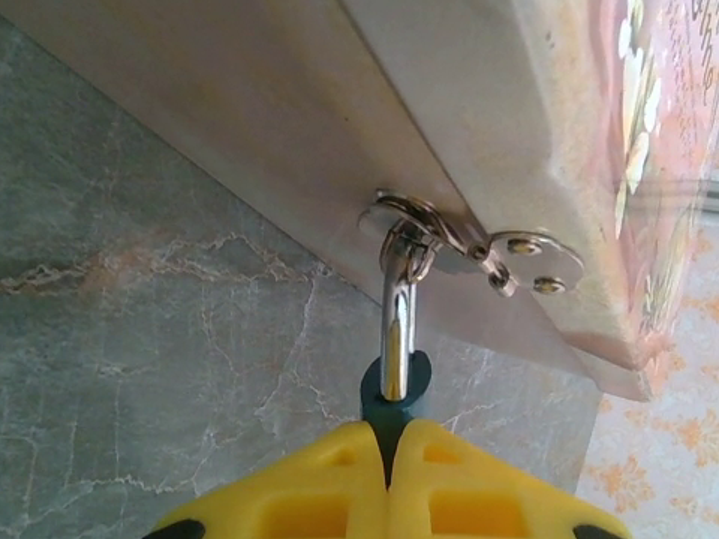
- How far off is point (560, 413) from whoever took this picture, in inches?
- Roughly 17.8 inches from the viewpoint.
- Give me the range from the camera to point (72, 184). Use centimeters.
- Looks like 10.6 centimeters.
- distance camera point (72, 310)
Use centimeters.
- That's 11.2 centimeters.
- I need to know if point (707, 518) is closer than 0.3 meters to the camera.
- No.
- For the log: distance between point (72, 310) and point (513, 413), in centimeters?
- That's roughly 28.8 centimeters.
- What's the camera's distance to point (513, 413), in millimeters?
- Approximately 349 millimeters.
